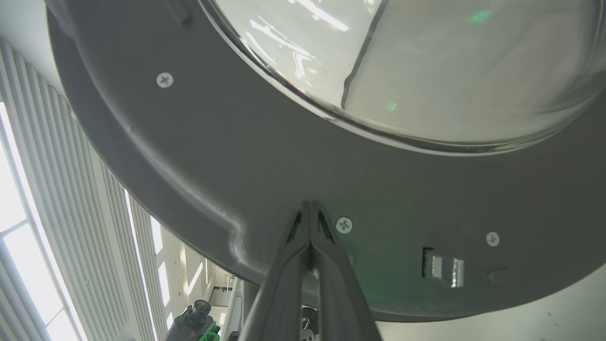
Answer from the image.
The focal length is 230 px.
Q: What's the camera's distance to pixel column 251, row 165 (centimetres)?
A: Roughly 12.2 centimetres.
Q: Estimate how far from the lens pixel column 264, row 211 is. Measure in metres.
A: Roughly 0.118 metres.
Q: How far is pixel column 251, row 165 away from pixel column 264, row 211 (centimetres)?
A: Roughly 2.6 centimetres.
